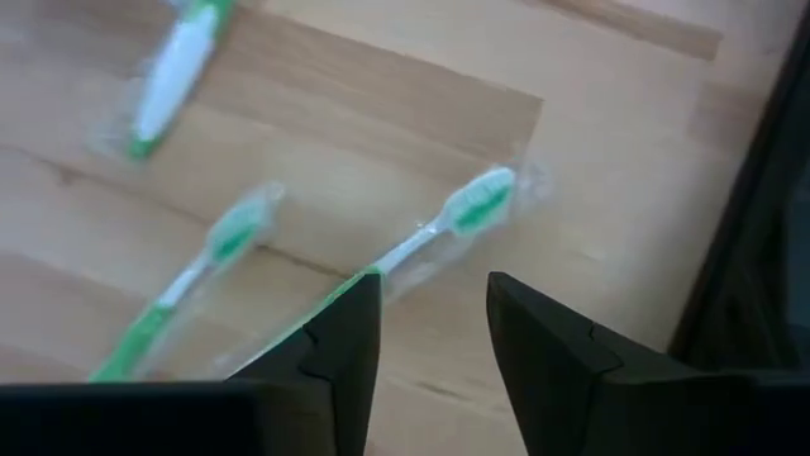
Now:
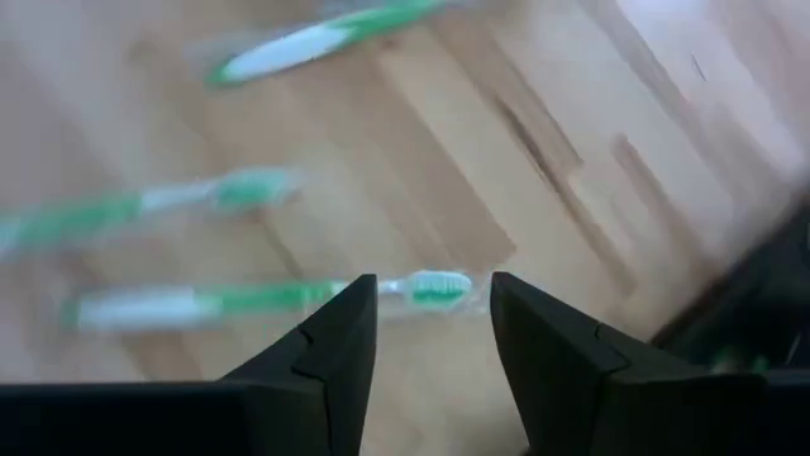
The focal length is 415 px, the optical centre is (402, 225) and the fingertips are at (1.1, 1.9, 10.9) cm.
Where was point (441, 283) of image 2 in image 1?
[480, 193]
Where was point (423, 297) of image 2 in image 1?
[471, 218]
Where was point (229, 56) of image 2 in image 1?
[129, 121]
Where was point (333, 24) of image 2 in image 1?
[192, 11]
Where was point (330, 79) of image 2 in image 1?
[238, 72]
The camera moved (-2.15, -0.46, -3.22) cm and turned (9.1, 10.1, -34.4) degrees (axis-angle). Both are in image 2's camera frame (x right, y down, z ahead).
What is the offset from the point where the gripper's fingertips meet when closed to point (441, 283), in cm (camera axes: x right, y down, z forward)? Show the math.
In image 1: (480, 193)
Lens distortion: small
With the camera's turn undone = (480, 193) rotated by (-9.1, -10.1, 34.4) degrees = (396, 283)
Shift in x = 396 - 441 = -45 px
Pixels from centre = 396 - 402 = -6 px
Depth = (focal length × move right - pixels from centre × move ahead) / shift = (415 × (-2.15) - (-6) × (-3.22)) / (-45) = (-892.25 - 19.32) / (-45) = -911.57 / (-45) = 20.3 cm
Right of the camera = (x - centre x) × depth / focal length = (441 - 402) × 20.3 / 415 = 1.9 cm
Down from the camera = (y - centre y) × depth / focal length = (283 - 225) × 20.3 / 415 = 2.8 cm
From the fingertips = (right, down, depth) - fingertips = (1.9, 2.8, 20.3) - (1.1, 1.9, 10.9) = (0.8, 0.9, 9.4) cm
Between the fingers? no
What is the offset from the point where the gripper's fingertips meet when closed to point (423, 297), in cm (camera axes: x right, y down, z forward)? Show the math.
In image 1: (471, 218)
Lens distortion: small
With the camera's turn undone = (471, 218) rotated by (-9.1, -10.1, 34.4) degrees = (374, 299)
Shift in x = 374 - 423 = -49 px
Pixels from centre = 374 - 402 = -28 px
Depth = (focal length × move right - pixels from centre × move ahead) / shift = (415 × (-2.15) - (-28) × (-3.22)) / (-49) = (-892.25 - 90.16) / (-49) = -982.41 / (-49) = 20.0 cm
Right of the camera = (x - centre x) × depth / focal length = (423 - 402) × 20.0 / 415 = 1.0 cm
Down from the camera = (y - centre y) × depth / focal length = (297 - 225) × 20.0 / 415 = 3.5 cm
From the fingertips = (right, down, depth) - fingertips = (1.0, 3.5, 20.0) - (1.1, 1.9, 10.9) = (-0.1, 1.6, 9.1) cm
Between the fingers? no
